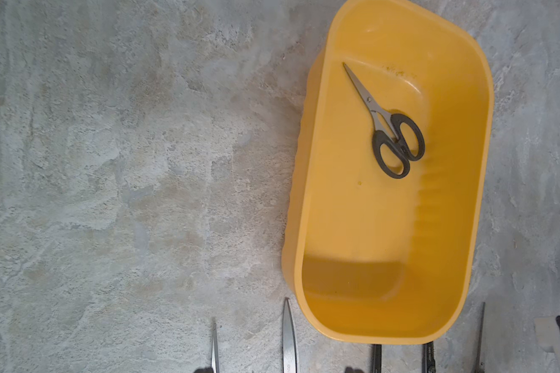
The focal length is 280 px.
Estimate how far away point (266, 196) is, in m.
0.25
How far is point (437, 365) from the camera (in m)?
0.32
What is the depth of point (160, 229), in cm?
22.2
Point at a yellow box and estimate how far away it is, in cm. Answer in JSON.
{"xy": [381, 236], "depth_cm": 28.4}
